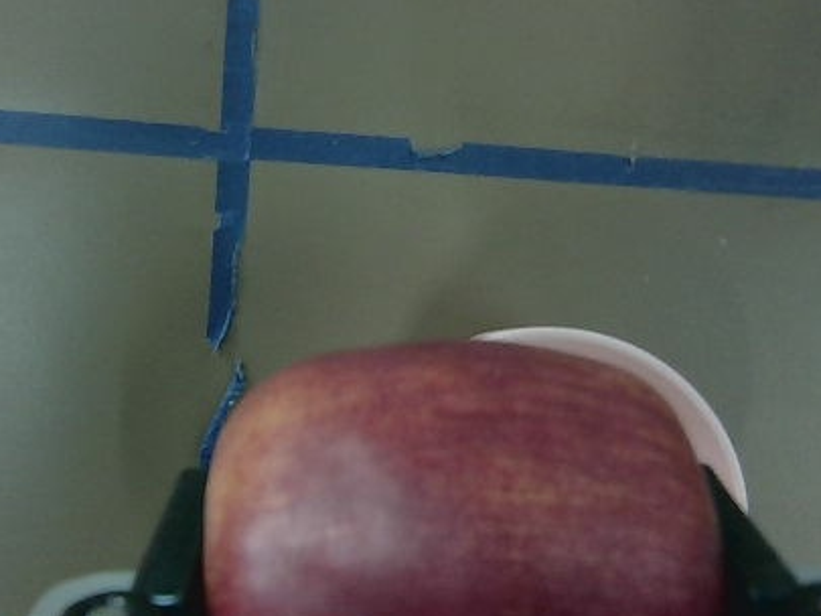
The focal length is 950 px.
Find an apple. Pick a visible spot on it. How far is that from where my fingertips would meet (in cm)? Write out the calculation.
Where the fingertips would meet: at (441, 514), depth: about 15.9 cm
Apple: at (463, 550), depth: about 11.0 cm
Ahead = object depth - fingertip depth = 11.0 - 15.9 = -4.9 cm
Right of the fingertips: about -0.1 cm
Down from the fingertips: about -0.8 cm
Straight-line distance = sqrt(ahead^2 + right^2 + down^2) = sqrt((-4.9)^2 + (-0.1)^2 + (-0.8)^2) = 5.0 cm
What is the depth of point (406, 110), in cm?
29.2
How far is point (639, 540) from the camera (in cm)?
11.4
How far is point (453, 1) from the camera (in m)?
0.289
